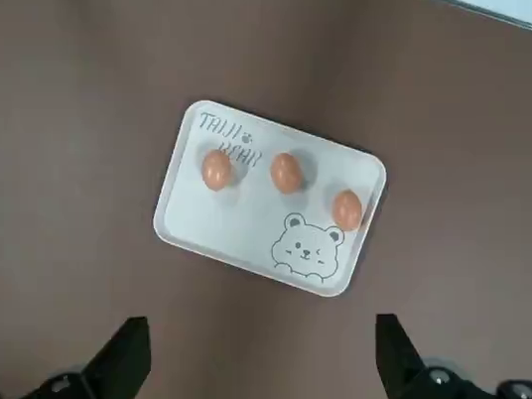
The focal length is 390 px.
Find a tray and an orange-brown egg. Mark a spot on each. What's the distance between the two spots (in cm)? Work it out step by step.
Tray: pixel (242, 225), depth ≈ 58.2 cm
Orange-brown egg: pixel (216, 165), depth ≈ 53.9 cm
Gap in the image plane ≈ 9.5 cm
Depth gap = 58.2 − 53.9 = 4.3 cm
Total distance = √(gap in the image plane² + depth gap²) = √(9.5² + 4.3²) = 10.4 cm
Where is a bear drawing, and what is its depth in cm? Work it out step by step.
Pixel: (307, 247)
Opposite edges: (280, 238), (336, 256)
Size in the image = √((336 − 280)² + (256 − 238)²) = 59 px
True size ≈ 8.8 cm
Depth = focal length × true size ÷ size in the image = 390 × 8.8 ÷ 59 = 58.2 cm
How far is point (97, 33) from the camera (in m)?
0.574
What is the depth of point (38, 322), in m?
0.609
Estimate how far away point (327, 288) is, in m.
0.582
